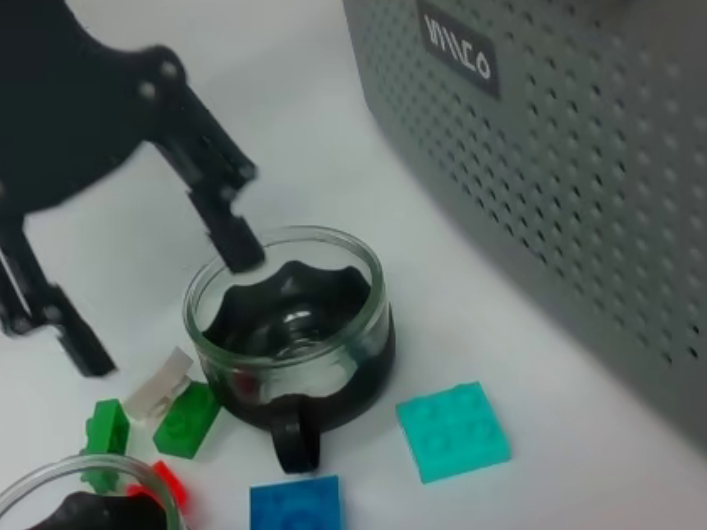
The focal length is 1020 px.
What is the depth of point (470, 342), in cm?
40.4
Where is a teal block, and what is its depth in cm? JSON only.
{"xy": [453, 433], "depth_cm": 36.2}
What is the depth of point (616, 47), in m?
0.272
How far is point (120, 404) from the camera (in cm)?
41.6
